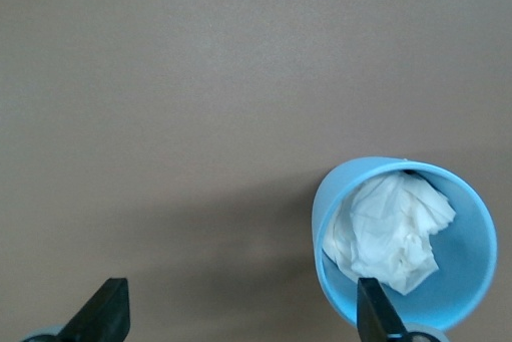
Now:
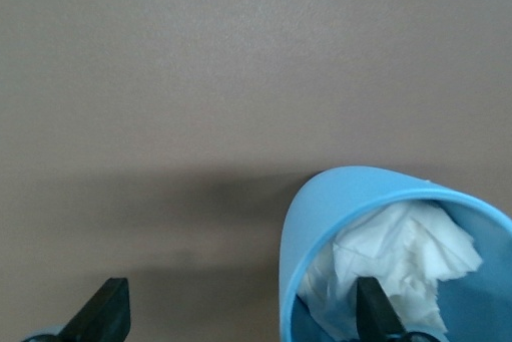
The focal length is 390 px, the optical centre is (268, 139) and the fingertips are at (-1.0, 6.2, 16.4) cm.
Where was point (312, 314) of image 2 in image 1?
[340, 269]
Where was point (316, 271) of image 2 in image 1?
[340, 236]
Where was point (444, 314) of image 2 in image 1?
[436, 258]
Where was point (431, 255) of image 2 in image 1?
[422, 214]
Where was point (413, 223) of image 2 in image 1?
[406, 193]
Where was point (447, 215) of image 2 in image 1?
[428, 183]
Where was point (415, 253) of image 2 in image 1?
[412, 217]
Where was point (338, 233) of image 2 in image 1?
[351, 203]
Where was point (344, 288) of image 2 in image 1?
[362, 244]
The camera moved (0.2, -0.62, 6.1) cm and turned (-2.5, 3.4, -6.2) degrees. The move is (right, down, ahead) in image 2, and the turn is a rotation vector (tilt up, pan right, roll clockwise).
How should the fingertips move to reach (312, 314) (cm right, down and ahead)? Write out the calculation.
Same point in image 1: (340, 269)
Lens distortion: small
Without the rotation = (340, 269) rotated by (2.5, -3.4, 6.2) degrees = (302, 255)
Shift in y = 255 - 314 = -59 px
Pixels from centre = 255 - 139 = 116 px
Depth = (focal length × move down - pixels from centre × move ahead) / shift = (390 × (-0.62) - 116 × 6.1) / (-59) = (-241.8 - 707.6) / (-59) = -949.4 / (-59) = 16.1 cm
Right of the camera = (x - centre x) × depth / focal length = (312 - 268) × 16.1 / 390 = 1.8 cm
Down from the camera = (y - centre y) × depth / focal length = (314 - 139) × 16.1 / 390 = 7.2 cm
From the fingertips = (right, down, depth) - fingertips = (1.8, 7.2, 16.1) - (-1.0, 6.2, 16.4) = (2.8, 1.0, -0.3) cm
Between the fingers? maybe
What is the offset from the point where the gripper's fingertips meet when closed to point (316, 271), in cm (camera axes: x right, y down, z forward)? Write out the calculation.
Same point in image 1: (340, 236)
Lens distortion: small
Without the rotation = (340, 236) rotated by (2.5, -3.4, 6.2) degrees = (306, 223)
Shift in y = 223 - 271 = -48 px
Pixels from centre = 223 - 139 = 84 px
Depth = (focal length × move down - pixels from centre × move ahead) / shift = (390 × (-0.62) - 84 × 6.1) / (-48) = (-241.8 - 512.4) / (-48) = -754.2 / (-48) = 15.7 cm
Right of the camera = (x - centre x) × depth / focal length = (316 - 268) × 15.7 / 390 = 1.9 cm
Down from the camera = (y - centre y) × depth / focal length = (271 - 139) × 15.7 / 390 = 5.3 cm
From the fingertips = (right, down, depth) - fingertips = (1.9, 5.3, 15.7) - (-1.0, 6.2, 16.4) = (2.9, -0.9, -0.7) cm
Between the fingers? maybe
